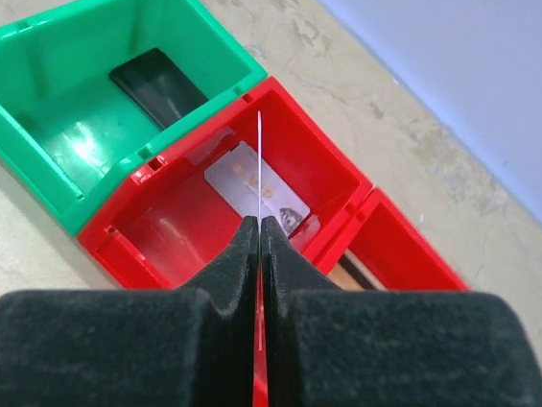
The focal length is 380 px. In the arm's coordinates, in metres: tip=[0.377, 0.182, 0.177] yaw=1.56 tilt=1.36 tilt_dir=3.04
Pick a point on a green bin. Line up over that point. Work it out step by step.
Green bin: at (37, 94)
Spot straight below the gripper: (178, 290)
Gap right in the picture ≈ -0.123 m
Gap up in the picture ≈ 0.135 m
Picture right, in the arm's axes = (cos(yaw), sin(yaw)) = (cos(1.56), sin(1.56)) = (0.011, 1.000)
Picture up, in the arm's axes = (-sin(yaw), cos(yaw)) = (-1.000, 0.011)
Move = gap right * picture right + gap up * picture up = -0.123 * (0.011, 1.000) + 0.135 * (-1.000, 0.011) = (-0.136, -0.122) m
Goal = tip + move = (0.377, 0.182) + (-0.136, -0.122) = (0.241, 0.060) m
Distance to move = sqrt((-0.136)^2 + (-0.122)^2) = 0.183 m
Lined up already (within 0.02 m)? 0.183 >= 0.02, so no
